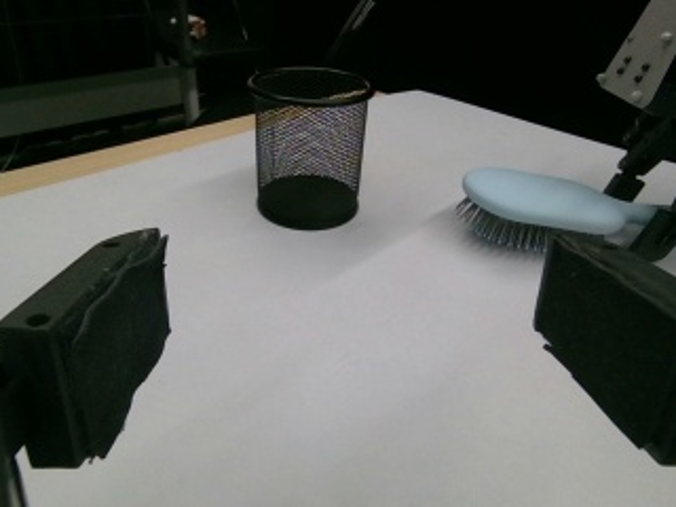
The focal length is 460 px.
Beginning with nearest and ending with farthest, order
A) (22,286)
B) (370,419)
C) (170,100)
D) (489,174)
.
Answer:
(370,419), (22,286), (489,174), (170,100)

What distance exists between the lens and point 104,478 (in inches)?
7.21

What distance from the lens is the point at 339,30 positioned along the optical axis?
4.585ft

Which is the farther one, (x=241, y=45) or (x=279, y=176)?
(x=241, y=45)

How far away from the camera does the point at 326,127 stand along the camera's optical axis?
0.303m

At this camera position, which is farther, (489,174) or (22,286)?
(489,174)

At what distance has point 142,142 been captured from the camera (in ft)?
1.707

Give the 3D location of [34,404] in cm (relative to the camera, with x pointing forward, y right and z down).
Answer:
(6.5, -4.4, 2.2)

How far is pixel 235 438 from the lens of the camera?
0.665 feet

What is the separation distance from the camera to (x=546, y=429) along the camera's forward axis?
0.718ft

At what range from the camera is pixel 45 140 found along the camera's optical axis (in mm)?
1884

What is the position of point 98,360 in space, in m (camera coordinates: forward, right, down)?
(0.071, -0.038, 0.017)

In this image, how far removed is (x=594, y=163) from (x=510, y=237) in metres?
0.226

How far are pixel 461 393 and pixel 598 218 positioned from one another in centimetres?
17.6

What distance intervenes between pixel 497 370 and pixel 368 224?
15.5 centimetres

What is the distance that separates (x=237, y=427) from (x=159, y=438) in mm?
34

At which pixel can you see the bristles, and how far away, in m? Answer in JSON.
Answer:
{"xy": [497, 224], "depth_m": 0.354}

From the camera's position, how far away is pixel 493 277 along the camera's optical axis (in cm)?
31.7
